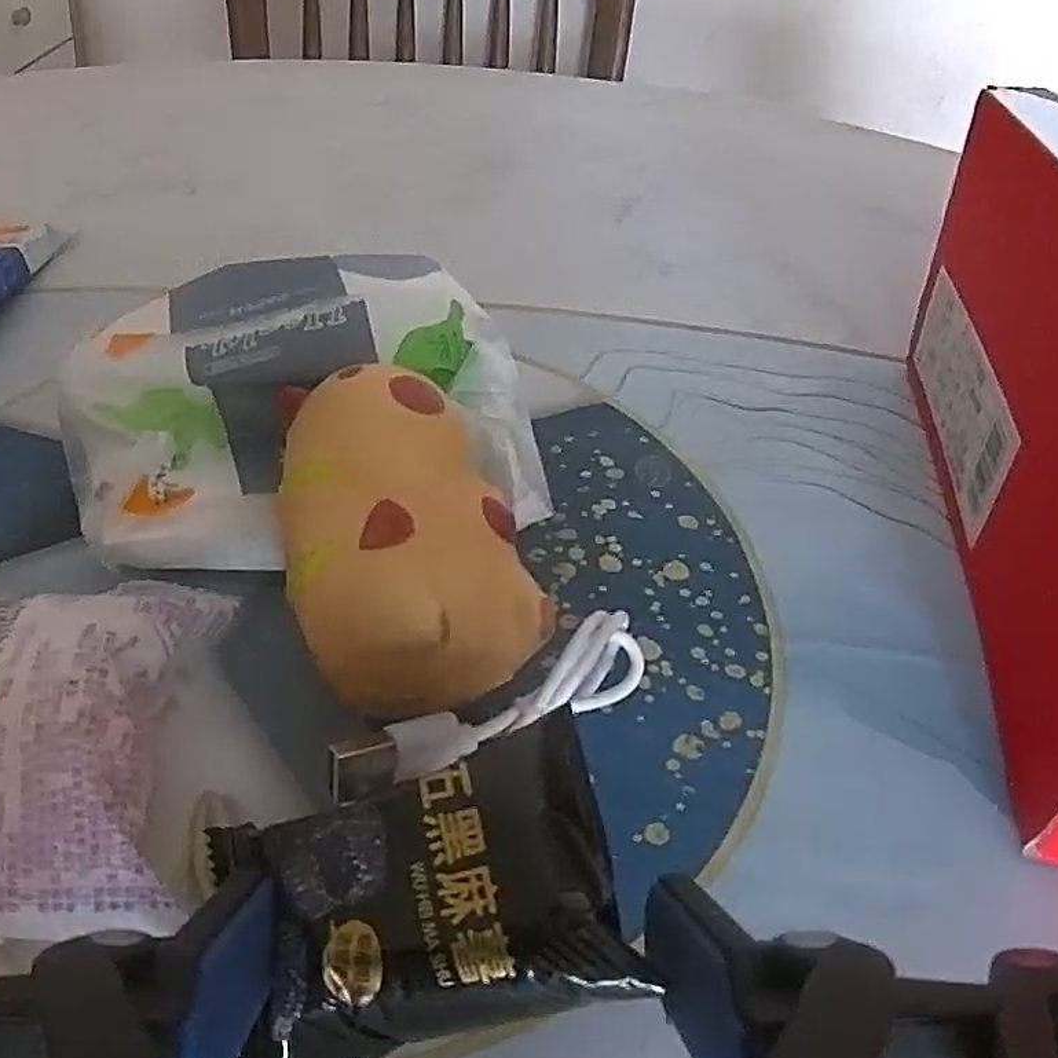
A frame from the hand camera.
(1) Trimming the picture strip by strip from its top, does the yellow plush toy survive longer than the black packet at column 449, row 903?
Solution: No
(2) A scanner reads this picture one horizontal line at a time, beginning with the bottom line. Which of the black packet at column 449, row 903 or the yellow plush toy does it reach first?
Solution: The black packet
